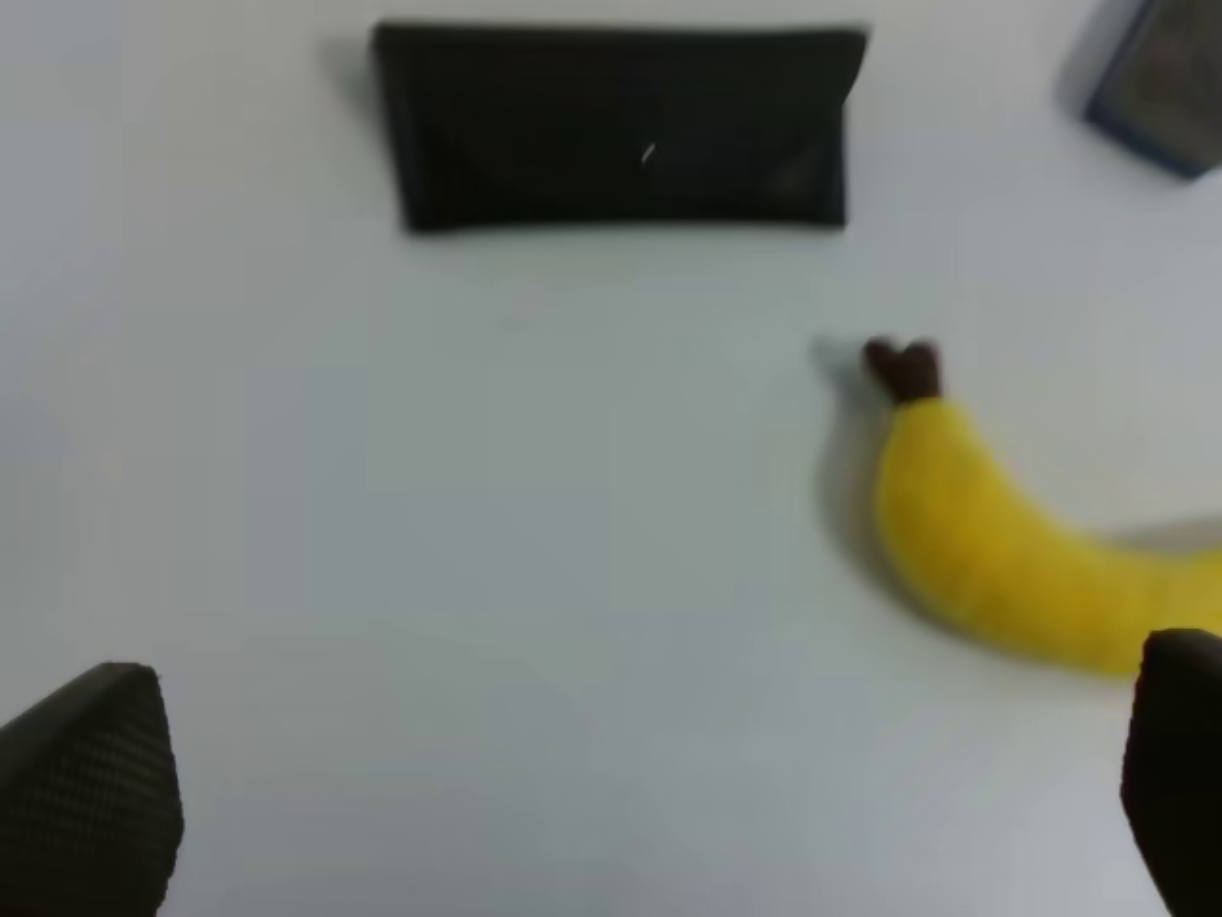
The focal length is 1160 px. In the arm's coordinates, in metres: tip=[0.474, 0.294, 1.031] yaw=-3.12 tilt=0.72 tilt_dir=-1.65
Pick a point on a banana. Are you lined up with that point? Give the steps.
Banana: at (1033, 587)
Going straight down, the gripper lands at: (559, 795)
Error right in the picture ≈ 0.154 m
Error up in the picture ≈ 0.061 m
Picture right, in the arm's axes = (cos(yaw), sin(yaw)) = (cos(-3.12), sin(-3.12)) = (-1.000, -0.022)
Picture up, in the arm's axes = (-sin(yaw), cos(yaw)) = (0.022, -1.000)
Move = error right · picture right + error up · picture up = 0.154 · (-1.000, -0.022) + 0.061 · (0.022, -1.000) = (-0.153, -0.064) m
Target = tip + move = (0.474, 0.294) + (-0.153, -0.064) = (0.321, 0.230) m
Distance to move = √((-0.153)² + (-0.064)²) = 0.166 m
Lined up (within 0.02 m)? 0.166 ≥ 0.02, so no
